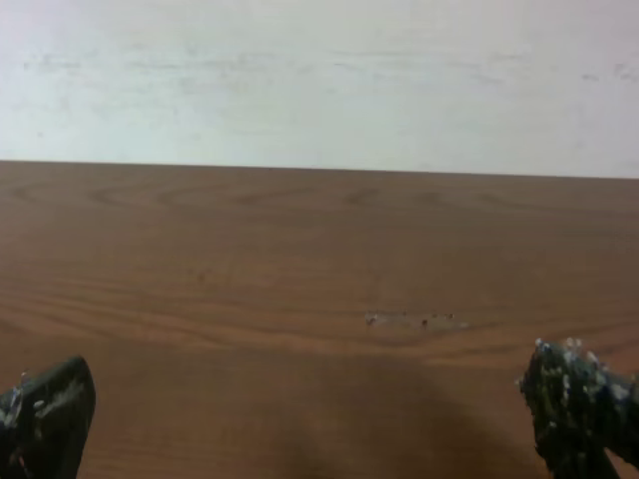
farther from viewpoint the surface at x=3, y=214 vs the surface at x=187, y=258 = surface at x=3, y=214
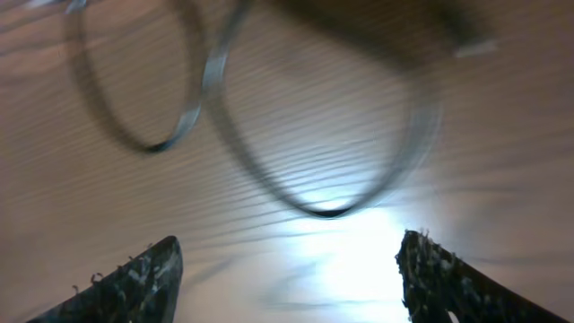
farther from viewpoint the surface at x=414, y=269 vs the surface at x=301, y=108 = surface at x=301, y=108
